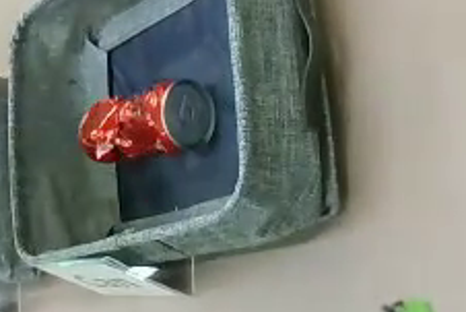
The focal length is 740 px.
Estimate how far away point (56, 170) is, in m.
0.65
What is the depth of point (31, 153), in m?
0.64
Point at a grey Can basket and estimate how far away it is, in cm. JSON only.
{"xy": [271, 158], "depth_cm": 41.9}
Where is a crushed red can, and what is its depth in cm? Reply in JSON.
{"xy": [170, 116], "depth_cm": 52.6}
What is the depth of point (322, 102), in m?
0.46
